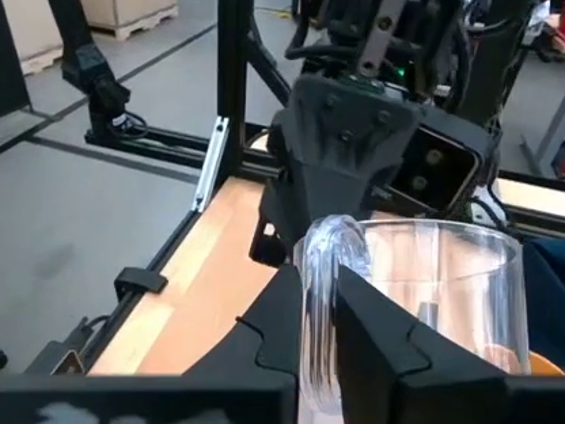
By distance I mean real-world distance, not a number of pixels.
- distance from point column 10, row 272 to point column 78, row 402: 188.4 cm
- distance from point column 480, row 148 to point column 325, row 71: 9.2 cm
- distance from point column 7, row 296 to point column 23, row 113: 151.9 cm
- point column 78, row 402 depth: 3.4 cm
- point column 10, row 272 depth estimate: 160.9 cm
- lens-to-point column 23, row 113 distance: 259.0 cm
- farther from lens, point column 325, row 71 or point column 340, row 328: point column 325, row 71
